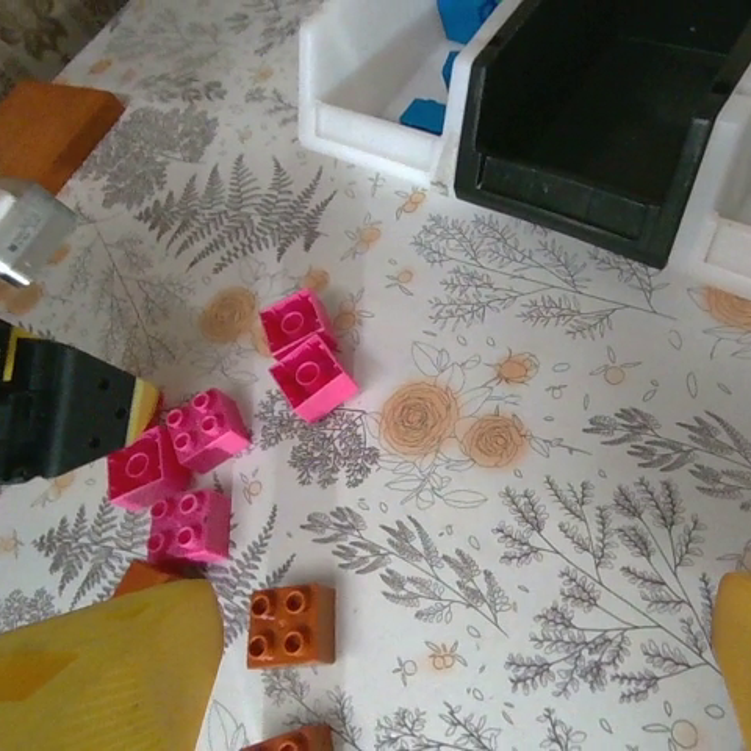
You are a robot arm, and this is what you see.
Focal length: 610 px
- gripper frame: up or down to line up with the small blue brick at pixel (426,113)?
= up
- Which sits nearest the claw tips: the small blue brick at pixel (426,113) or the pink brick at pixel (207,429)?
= pink brick
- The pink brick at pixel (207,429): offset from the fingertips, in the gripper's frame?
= 128 mm to the left, 85 mm down and 201 mm forward
